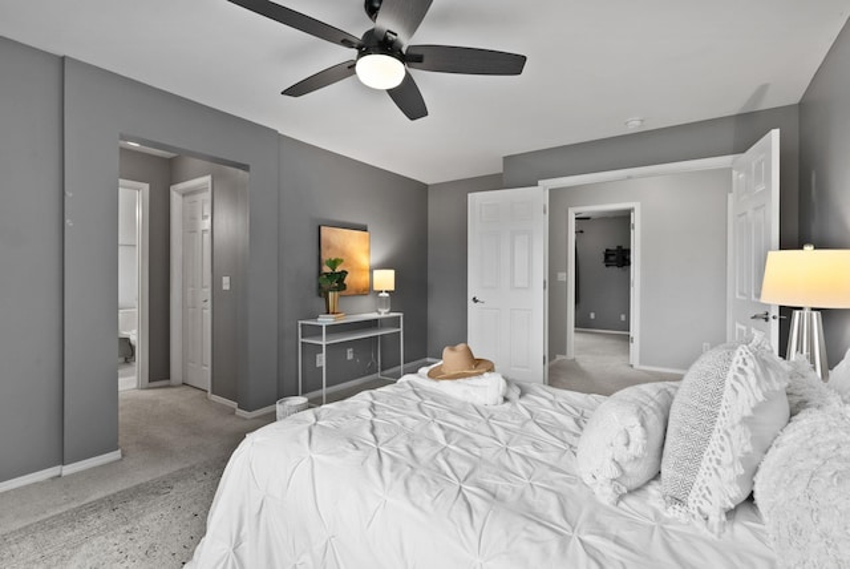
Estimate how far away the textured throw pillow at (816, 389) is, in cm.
112.1
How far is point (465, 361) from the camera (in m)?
2.117
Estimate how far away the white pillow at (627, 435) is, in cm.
114.0
